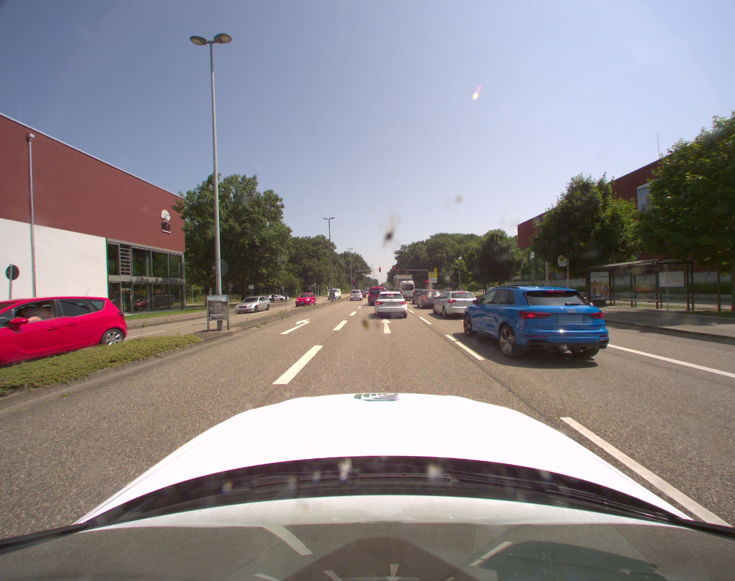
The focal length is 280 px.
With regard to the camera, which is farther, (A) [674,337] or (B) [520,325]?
(A) [674,337]

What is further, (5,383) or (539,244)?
(539,244)

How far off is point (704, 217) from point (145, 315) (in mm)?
20590

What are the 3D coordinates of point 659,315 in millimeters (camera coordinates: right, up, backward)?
(12046, -1079, -11533)

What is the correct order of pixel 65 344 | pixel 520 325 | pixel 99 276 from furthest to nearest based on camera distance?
pixel 99 276 > pixel 65 344 > pixel 520 325

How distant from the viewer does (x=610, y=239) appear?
1632cm

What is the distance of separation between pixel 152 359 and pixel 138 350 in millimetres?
385

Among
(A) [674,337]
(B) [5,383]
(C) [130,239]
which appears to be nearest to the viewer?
(B) [5,383]

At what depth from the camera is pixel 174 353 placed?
670 centimetres

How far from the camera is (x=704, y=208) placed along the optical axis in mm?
10503

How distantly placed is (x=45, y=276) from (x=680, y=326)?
36839 mm

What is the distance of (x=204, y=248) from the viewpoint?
2956 cm

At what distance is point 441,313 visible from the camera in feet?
55.5

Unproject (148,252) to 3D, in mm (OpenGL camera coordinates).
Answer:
(-24826, 4035, -30474)

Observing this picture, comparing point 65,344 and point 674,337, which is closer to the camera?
point 65,344

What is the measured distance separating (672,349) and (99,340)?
14559mm

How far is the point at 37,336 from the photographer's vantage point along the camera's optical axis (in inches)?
237

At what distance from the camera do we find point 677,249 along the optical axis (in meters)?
11.9

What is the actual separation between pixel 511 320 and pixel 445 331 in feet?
12.7

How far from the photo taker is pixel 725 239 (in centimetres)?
1063

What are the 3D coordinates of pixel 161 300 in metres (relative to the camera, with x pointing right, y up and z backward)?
(-28.33, -1.59, -36.91)

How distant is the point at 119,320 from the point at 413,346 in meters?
8.45

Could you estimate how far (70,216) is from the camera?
22704 mm
